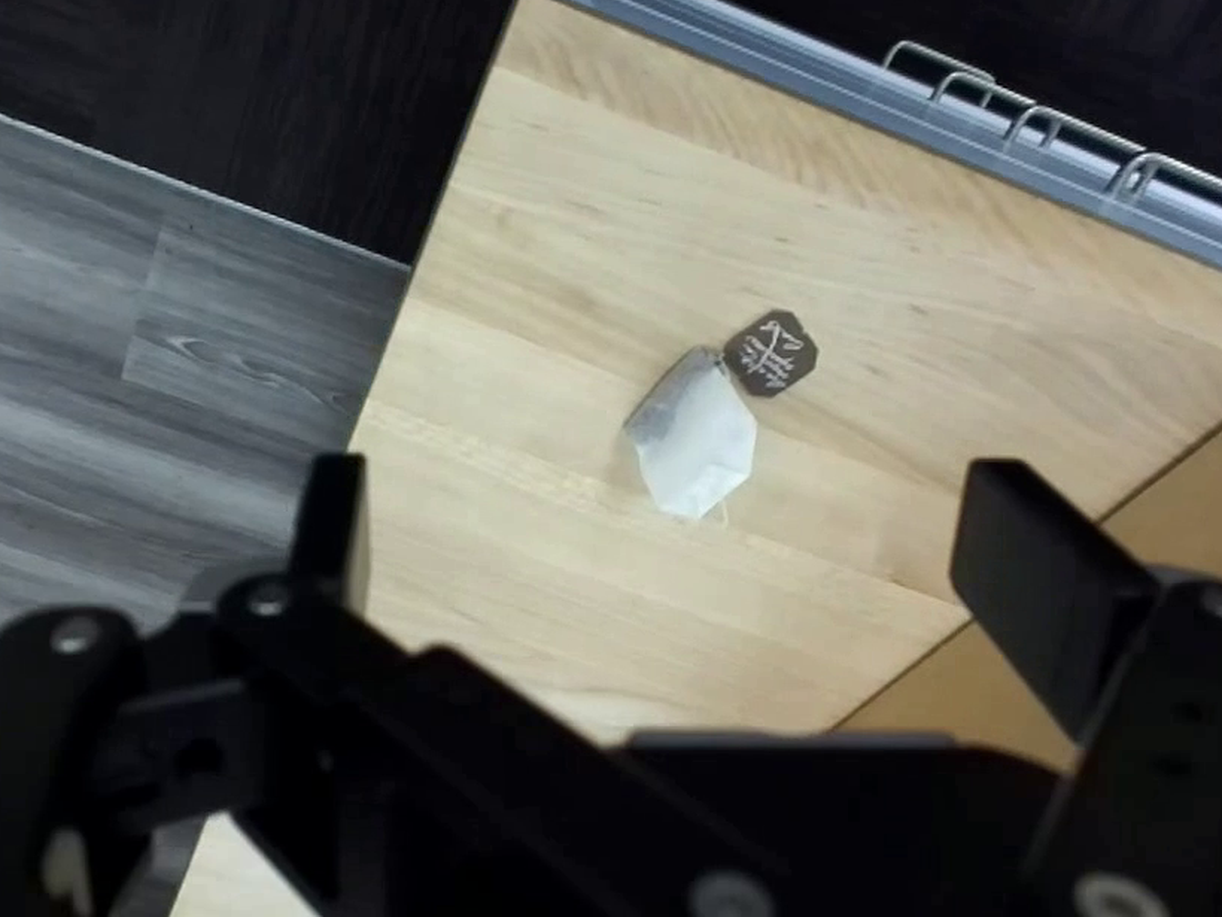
The span of the white teabag from edge to edge is 4.3 cm.
A straight line from the dark paper tag at pixel column 769, row 352 to the white teabag at pixel column 689, row 427 would be 4.7 cm long.
